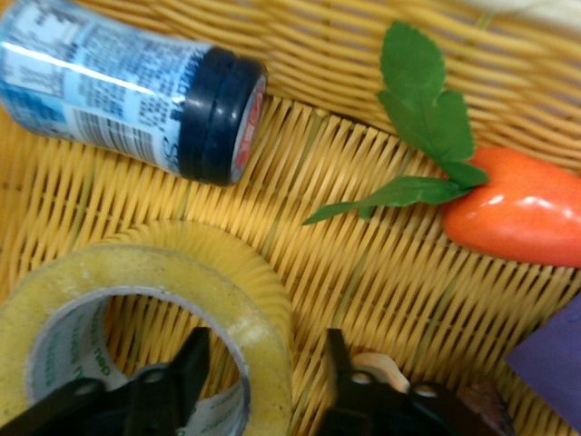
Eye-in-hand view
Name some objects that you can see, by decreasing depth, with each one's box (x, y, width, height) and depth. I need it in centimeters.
yellow wicker basket: [0, 0, 581, 435], 16.8 cm
beige seashell: [352, 352, 57, 41], 15.9 cm
purple object: [507, 295, 74, 137], 14.8 cm
yellow tape roll: [0, 223, 291, 212], 12.4 cm
blue plastic bottle: [0, 0, 267, 185], 10.9 cm

